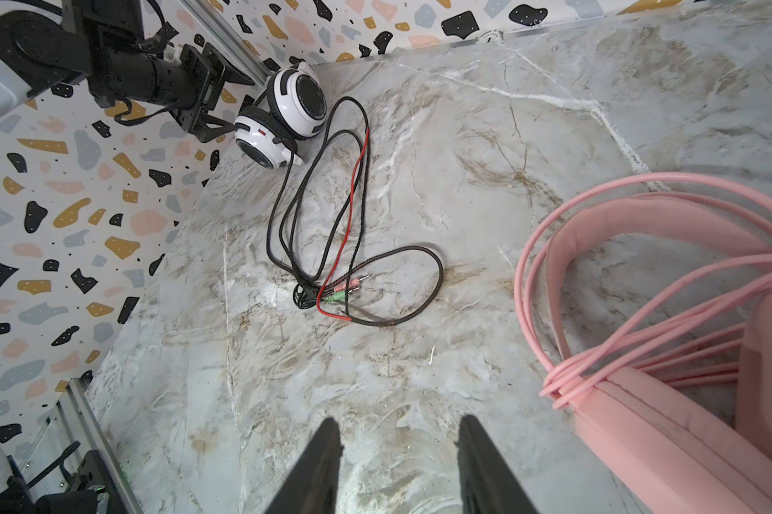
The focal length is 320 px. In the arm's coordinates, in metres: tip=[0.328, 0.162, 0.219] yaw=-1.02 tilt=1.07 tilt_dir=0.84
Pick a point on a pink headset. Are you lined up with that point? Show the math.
Pink headset: at (771, 477)
Spot straight below the gripper: (516, 444)
Error right in the picture ~ 0.110 m
Error up in the picture ~ -0.014 m
Picture right, in the arm's axes = (cos(yaw), sin(yaw)) = (cos(-1.02), sin(-1.02)) = (0.523, -0.852)
Picture up, in the arm's axes = (-sin(yaw), cos(yaw)) = (0.852, 0.523)
Move = error right * picture right + error up * picture up = 0.110 * (0.523, -0.852) + (-0.014) * (0.852, 0.523) = (0.046, -0.101) m
New position = tip + move = (0.328, 0.162) + (0.046, -0.101) = (0.374, 0.061) m
Length of the move = sqrt(0.046**2 + (-0.101)**2) = 0.111 m
Lined up (within 0.02 m)? 0.111 >= 0.02, so no
